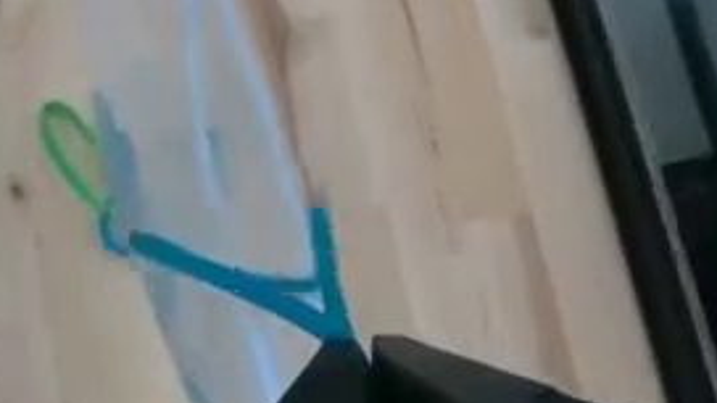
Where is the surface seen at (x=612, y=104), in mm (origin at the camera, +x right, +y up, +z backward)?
(144, 55, -505)

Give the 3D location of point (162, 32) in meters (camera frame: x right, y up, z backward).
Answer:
(-0.098, 0.084, -0.420)

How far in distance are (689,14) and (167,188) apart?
145.4 cm

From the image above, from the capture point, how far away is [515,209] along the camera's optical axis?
475 millimetres

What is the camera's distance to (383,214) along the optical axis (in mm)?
442

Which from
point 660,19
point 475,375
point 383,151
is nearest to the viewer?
point 475,375

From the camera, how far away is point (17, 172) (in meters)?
0.372

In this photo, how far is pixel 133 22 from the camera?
0.416m

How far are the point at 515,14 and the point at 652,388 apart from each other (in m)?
0.226

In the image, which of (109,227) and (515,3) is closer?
(109,227)

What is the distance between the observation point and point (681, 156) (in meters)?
1.511

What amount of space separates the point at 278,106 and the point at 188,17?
0.209ft

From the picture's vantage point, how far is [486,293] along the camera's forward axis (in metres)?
0.453

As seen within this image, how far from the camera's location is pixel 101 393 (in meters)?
0.360

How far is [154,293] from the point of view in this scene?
377 millimetres

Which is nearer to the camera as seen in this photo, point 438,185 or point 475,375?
point 475,375

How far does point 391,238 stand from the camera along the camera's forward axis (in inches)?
17.30

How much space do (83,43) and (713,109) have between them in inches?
55.16

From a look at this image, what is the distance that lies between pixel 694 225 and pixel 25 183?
55.3cm

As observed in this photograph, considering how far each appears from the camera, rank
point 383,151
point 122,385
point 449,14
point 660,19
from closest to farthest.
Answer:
1. point 122,385
2. point 383,151
3. point 449,14
4. point 660,19

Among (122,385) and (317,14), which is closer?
(122,385)

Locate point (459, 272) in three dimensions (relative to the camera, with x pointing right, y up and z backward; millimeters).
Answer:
(51, -37, -450)

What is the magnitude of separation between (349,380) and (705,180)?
71.6 cm
